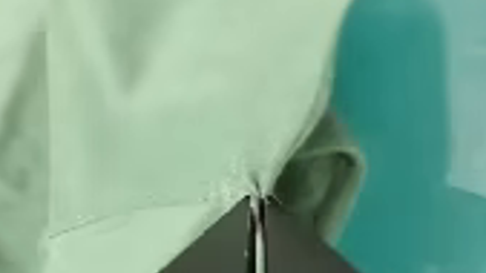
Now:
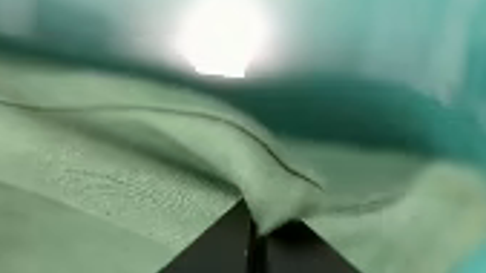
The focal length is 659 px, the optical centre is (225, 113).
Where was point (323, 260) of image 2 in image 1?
on the gripper
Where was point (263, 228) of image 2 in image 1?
on the gripper
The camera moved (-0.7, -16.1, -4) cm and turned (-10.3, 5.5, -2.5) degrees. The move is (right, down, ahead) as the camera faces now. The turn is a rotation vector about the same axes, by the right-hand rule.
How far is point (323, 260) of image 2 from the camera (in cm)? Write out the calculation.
Same point in image 1: it moves with the camera, so can't triangulate
Depth ≈ 12.6 cm
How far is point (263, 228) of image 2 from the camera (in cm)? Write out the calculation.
Same point in image 1: it moves with the camera, so can't triangulate
Depth ≈ 14.8 cm
